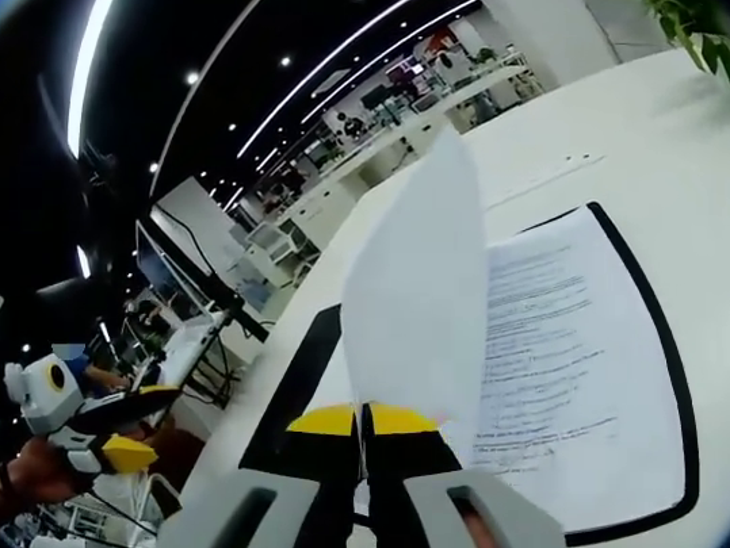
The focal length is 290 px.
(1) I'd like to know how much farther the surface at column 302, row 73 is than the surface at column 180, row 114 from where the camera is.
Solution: 1.57 m
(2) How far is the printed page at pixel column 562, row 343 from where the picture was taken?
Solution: 0.17 m
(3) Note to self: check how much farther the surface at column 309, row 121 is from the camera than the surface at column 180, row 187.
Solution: 1.27 m
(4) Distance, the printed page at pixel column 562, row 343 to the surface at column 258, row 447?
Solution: 0.38 m
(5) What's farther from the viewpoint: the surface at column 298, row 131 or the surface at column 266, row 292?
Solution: the surface at column 298, row 131
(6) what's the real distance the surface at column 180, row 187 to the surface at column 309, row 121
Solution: 2.94 m
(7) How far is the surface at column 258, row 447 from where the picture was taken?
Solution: 0.33 m
